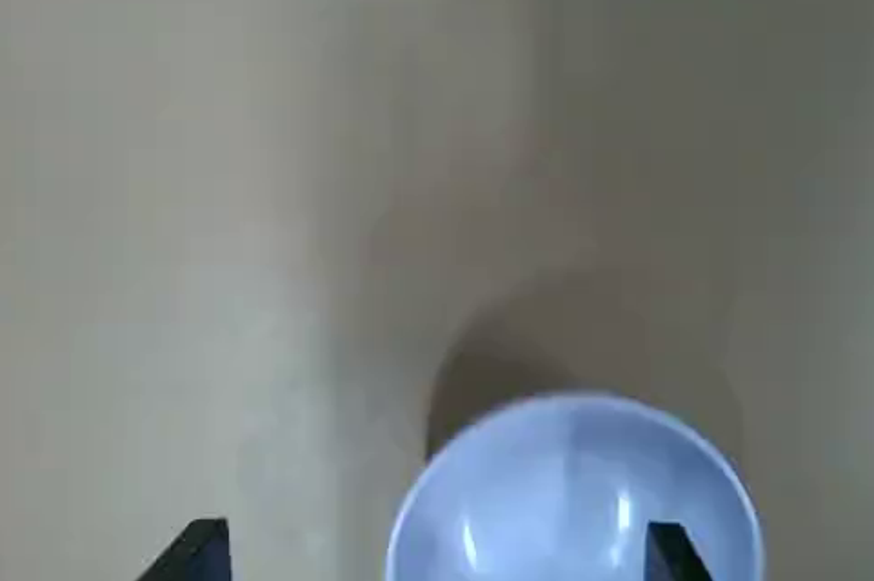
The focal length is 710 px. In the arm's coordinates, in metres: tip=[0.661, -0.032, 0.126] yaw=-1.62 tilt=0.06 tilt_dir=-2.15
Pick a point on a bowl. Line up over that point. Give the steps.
Bowl: pixel (518, 534)
Where the gripper would land: (447, 383)
Error right in the picture ≈ 0.028 m
Error up in the picture ≈ -0.059 m
Picture right, in the arm's axes = (cos(yaw), sin(yaw)) = (cos(-1.62), sin(-1.62)) = (-0.049, -0.999)
Picture up, in the arm's axes = (-sin(yaw), cos(yaw)) = (0.999, -0.049)
Move = error right × picture right + error up × picture up = 0.028 × (-0.049, -0.999) + (-0.059) × (0.999, -0.049) = (-0.060, -0.025) m
New position = tip + move = (0.661, -0.032) + (-0.060, -0.025) = (0.601, -0.057) m
Length of the move = √((-0.060)² + (-0.025)²) = 0.065 m
Lined up to begin with (within 0.02 m)? 0.065 ≥ 0.02, so no
